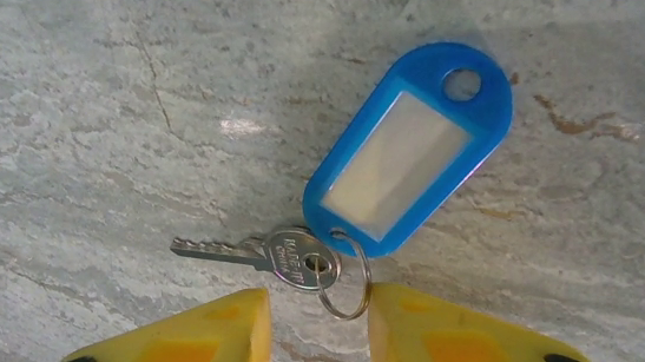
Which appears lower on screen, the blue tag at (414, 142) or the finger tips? the finger tips
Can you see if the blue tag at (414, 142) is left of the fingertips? no
